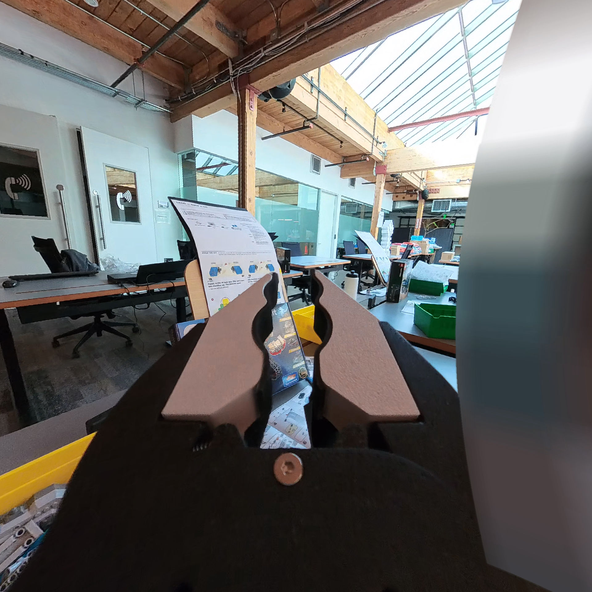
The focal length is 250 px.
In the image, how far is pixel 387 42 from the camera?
13.596 feet

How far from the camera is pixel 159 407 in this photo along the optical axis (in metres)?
0.066

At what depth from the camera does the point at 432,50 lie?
441.2 centimetres

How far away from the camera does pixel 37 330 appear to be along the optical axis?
2.600 m

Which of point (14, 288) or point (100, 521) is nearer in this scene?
point (100, 521)

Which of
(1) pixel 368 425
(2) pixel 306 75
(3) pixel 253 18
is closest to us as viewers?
(1) pixel 368 425

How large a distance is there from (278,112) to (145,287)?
4824 mm

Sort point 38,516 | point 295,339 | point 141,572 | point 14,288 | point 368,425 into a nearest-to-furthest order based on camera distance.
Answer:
point 141,572
point 368,425
point 38,516
point 295,339
point 14,288

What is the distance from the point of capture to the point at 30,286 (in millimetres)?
1422

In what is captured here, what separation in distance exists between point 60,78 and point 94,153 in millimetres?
816

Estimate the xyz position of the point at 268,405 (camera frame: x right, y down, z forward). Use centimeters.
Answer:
(-0.9, 3.4, 7.7)

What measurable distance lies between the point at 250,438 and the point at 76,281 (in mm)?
1785

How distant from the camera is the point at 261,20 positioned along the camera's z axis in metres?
2.777

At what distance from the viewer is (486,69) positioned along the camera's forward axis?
193.35 inches

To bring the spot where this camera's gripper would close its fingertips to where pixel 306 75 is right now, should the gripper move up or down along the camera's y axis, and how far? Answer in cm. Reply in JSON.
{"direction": "up", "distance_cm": 338.0}

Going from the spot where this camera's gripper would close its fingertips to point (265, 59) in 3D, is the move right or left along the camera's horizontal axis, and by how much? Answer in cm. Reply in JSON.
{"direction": "left", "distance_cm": 34.2}

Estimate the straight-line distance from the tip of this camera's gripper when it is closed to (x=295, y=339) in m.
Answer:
0.574

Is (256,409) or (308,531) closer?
(308,531)

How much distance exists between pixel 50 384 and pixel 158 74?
409.0 cm

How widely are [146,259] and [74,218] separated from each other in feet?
3.557

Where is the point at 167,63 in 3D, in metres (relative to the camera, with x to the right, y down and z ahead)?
(-1.814, -3.286, 3.508)

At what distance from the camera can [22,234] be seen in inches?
123.87

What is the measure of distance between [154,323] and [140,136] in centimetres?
311.4

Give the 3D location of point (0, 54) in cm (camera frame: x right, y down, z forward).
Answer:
(-325.8, -265.7, 273.5)

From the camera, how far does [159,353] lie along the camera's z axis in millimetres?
2246

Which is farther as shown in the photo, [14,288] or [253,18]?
[253,18]

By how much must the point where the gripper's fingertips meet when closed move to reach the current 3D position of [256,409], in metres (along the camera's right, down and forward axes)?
(-0.011, 0.048, -0.080)
